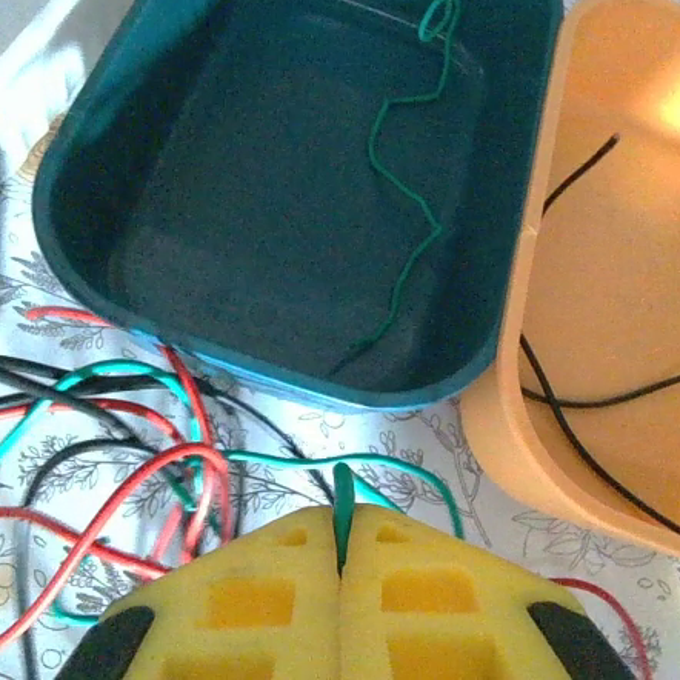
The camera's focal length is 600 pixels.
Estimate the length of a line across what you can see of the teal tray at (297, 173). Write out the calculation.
True size ≈ 16.3 cm
Edges: (74, 104), (525, 194)
Apparent size = √((525 − 74)² + (194 − 104)²) = 460 px
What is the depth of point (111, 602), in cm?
20.8
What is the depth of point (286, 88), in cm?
29.8
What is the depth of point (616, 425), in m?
0.26
